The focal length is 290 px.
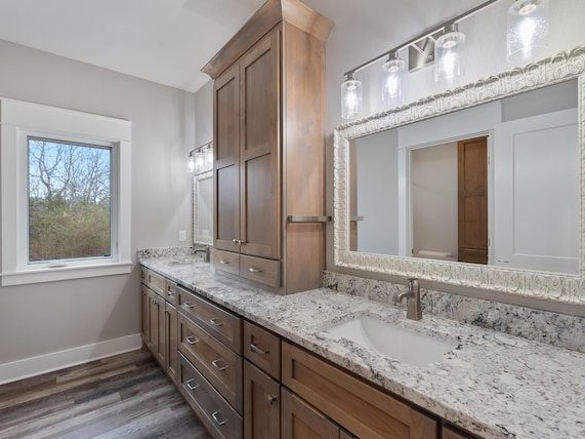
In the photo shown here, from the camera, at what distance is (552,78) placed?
3.06ft

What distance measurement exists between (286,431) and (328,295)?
0.64 meters

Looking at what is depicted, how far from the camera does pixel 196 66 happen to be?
2766mm

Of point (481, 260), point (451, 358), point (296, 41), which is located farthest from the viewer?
point (296, 41)

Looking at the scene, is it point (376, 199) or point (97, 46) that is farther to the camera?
point (97, 46)

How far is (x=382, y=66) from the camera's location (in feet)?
4.59

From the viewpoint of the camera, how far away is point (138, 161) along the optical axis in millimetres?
2977

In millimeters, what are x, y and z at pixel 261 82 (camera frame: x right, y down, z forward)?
(-174, -778, 1673)

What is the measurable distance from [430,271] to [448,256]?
0.31ft

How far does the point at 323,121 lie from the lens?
1.74 meters

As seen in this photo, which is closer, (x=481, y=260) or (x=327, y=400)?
(x=327, y=400)

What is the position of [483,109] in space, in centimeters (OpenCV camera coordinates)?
(72, -42, 111)

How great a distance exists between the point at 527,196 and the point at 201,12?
87.5 inches

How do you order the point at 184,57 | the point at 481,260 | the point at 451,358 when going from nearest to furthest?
the point at 451,358, the point at 481,260, the point at 184,57

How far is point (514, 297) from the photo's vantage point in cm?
103

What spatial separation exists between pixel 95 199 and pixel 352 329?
2.75 m

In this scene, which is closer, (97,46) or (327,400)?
(327,400)

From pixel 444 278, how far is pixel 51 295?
3.06m

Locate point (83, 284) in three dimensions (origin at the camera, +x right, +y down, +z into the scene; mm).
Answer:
(-1905, 594, 2705)

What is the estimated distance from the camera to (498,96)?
41.4 inches

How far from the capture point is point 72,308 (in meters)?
2.65

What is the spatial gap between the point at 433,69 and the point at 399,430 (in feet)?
4.29

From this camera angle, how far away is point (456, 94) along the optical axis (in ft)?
3.82
